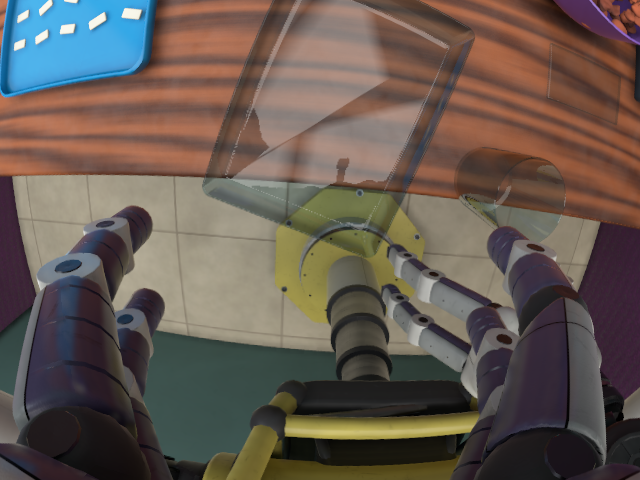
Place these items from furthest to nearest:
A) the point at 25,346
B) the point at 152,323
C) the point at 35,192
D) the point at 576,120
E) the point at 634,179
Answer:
the point at 35,192 → the point at 634,179 → the point at 576,120 → the point at 152,323 → the point at 25,346

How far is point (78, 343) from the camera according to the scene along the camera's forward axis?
2.53 inches

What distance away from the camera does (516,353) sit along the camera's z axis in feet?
0.280

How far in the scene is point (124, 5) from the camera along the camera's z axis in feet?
1.106

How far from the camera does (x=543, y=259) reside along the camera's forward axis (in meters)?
0.132

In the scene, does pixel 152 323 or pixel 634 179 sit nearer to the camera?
pixel 152 323

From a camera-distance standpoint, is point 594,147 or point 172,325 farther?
point 172,325

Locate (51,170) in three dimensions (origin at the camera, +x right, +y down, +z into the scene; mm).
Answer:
(-458, -119, 429)

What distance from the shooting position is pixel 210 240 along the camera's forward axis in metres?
1.277

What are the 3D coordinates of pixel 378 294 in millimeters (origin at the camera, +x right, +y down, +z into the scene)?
(163, 152, 911)

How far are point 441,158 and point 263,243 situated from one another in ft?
3.106

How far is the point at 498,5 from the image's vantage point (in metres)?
0.336

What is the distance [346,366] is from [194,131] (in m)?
0.550

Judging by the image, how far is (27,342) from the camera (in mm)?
62

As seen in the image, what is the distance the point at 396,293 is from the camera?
1.378 feet

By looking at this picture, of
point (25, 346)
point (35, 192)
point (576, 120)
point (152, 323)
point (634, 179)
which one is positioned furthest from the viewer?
point (35, 192)

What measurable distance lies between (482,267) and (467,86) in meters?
1.090

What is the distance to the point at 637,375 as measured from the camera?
84.1cm

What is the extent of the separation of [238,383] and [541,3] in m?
1.437

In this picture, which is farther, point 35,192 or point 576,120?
point 35,192

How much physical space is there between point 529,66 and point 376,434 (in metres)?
0.557

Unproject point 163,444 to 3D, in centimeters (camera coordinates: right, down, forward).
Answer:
(-52.2, 68.2, 87.8)

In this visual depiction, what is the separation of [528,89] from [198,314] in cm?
144.1
